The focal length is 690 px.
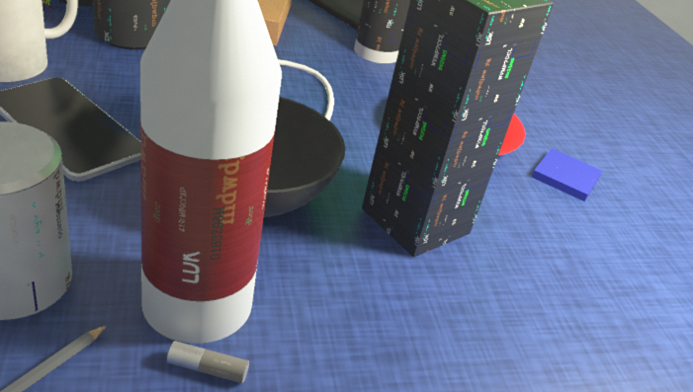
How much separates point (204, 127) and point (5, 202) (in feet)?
0.423

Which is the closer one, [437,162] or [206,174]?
[206,174]

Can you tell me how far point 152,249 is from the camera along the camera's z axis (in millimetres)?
422

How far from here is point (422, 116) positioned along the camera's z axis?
51.2 cm

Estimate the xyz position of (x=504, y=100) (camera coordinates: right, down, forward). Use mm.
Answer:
(117, -71, 511)

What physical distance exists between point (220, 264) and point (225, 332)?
2.62 inches

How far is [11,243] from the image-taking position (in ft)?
1.341

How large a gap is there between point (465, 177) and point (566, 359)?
0.155m

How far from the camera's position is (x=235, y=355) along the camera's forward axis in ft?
1.501

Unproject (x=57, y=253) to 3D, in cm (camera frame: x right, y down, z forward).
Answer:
(-18.5, 3.7, 44.3)

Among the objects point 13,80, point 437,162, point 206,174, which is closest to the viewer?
point 206,174

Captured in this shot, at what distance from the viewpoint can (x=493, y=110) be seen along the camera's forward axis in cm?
50.9

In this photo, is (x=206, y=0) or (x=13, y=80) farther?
(x=13, y=80)

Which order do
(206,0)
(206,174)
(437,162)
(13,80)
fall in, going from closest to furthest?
(206,0), (206,174), (437,162), (13,80)

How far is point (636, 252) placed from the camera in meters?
0.625

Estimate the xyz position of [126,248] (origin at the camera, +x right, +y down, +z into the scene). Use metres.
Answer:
(-0.165, 0.039, 0.519)

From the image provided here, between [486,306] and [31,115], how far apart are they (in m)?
0.431

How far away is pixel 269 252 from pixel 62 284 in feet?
0.500

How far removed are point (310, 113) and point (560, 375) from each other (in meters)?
0.300

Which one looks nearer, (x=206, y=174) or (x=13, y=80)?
(x=206, y=174)

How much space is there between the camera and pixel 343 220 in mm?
589

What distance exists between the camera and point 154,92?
1.169 feet

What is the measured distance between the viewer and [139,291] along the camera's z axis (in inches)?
19.19
